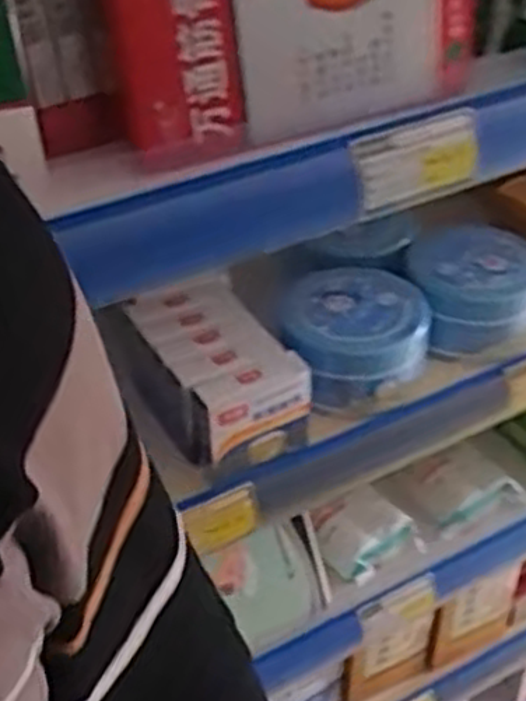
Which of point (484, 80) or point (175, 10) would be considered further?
point (484, 80)

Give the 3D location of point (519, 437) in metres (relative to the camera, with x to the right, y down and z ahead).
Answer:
(0.232, 0.078, 0.835)

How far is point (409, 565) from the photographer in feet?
2.40

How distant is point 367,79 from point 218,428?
0.20 m

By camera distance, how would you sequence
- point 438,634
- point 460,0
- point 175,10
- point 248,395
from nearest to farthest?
point 175,10
point 460,0
point 248,395
point 438,634

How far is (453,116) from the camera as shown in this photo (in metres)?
0.47

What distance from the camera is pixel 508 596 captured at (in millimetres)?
874

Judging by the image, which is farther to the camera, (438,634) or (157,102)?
(438,634)

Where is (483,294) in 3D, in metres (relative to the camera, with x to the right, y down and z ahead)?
(0.143, -0.036, 0.605)

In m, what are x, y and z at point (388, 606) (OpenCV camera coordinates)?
(0.098, 0.200, 0.715)

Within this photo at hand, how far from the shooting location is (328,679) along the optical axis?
31.86 inches

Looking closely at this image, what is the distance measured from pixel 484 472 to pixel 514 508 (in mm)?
39

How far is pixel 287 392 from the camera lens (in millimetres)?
533

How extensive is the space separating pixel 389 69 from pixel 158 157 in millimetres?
120

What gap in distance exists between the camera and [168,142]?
1.373ft

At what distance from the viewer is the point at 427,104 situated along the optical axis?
46.5 cm

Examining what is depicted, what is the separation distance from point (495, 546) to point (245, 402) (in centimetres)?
34.6

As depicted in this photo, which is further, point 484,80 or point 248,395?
point 248,395

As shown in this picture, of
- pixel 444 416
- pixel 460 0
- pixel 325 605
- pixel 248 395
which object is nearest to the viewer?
pixel 460 0

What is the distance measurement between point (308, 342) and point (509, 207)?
21.0cm

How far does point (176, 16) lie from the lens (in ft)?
1.32

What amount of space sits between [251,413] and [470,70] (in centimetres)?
21.2

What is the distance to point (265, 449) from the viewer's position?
1.817ft
